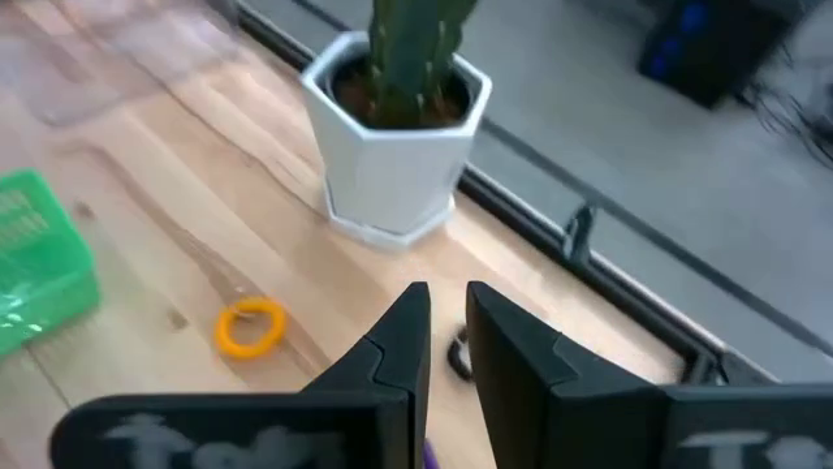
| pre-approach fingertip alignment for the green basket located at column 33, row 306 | left: 25.7 centimetres, down: 8.5 centimetres |
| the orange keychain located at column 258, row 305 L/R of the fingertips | left |
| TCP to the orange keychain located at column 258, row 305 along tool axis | 19.9 centimetres |
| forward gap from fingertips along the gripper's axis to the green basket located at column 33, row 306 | 14.0 centimetres |
